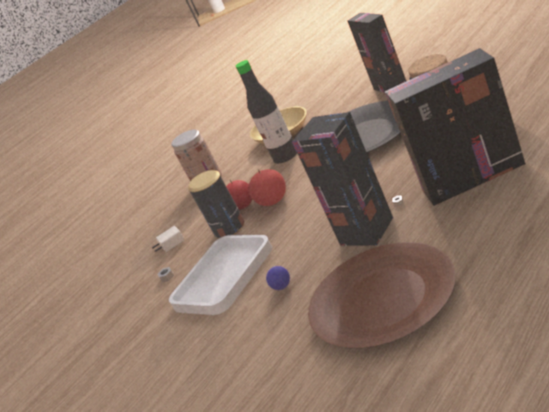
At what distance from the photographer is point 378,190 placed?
124.4 centimetres

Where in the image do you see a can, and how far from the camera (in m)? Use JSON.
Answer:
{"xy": [216, 203], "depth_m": 1.421}

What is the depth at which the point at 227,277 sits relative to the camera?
52.65 inches

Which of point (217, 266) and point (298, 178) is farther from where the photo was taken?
point (298, 178)

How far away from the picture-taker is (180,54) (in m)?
2.731

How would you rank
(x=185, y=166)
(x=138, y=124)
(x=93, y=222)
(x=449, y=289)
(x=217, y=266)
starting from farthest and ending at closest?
(x=138, y=124)
(x=93, y=222)
(x=185, y=166)
(x=217, y=266)
(x=449, y=289)

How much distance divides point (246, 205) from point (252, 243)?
14.4cm

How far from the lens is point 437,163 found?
4.014 ft

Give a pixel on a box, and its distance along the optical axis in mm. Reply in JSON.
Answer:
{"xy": [456, 125], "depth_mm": 1198}

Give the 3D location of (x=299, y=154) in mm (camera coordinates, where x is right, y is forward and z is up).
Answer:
(40, 1188, 80)

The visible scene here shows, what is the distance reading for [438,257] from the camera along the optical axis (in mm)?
1115

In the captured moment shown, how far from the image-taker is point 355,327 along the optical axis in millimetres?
1080

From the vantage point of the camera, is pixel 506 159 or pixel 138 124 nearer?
pixel 506 159

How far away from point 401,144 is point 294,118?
0.369m

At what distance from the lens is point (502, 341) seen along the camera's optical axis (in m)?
0.946

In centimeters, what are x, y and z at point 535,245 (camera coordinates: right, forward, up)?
(37.3, 106.9, -5.7)

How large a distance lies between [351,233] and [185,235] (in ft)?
1.414

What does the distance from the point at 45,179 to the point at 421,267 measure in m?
1.400

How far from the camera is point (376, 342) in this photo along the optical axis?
1016mm

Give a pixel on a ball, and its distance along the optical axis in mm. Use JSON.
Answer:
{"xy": [278, 278], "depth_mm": 1218}
